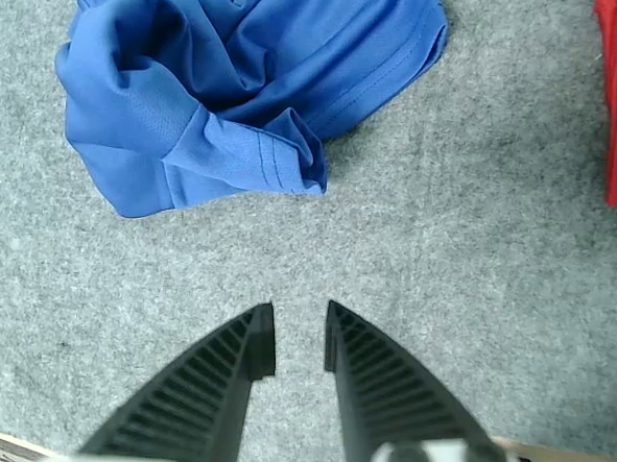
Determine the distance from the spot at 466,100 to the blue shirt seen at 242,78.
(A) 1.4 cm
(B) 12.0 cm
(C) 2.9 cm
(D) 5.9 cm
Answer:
(B) 12.0 cm
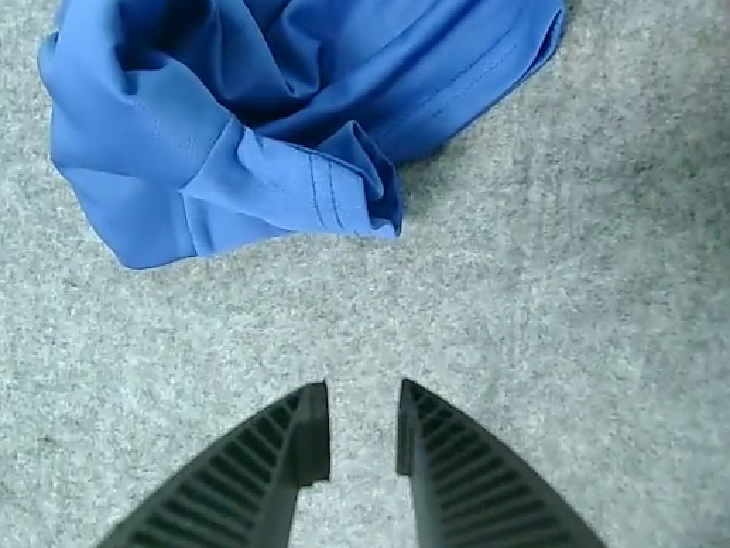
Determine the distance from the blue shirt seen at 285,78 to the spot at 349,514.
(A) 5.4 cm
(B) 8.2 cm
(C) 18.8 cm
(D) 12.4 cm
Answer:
(C) 18.8 cm
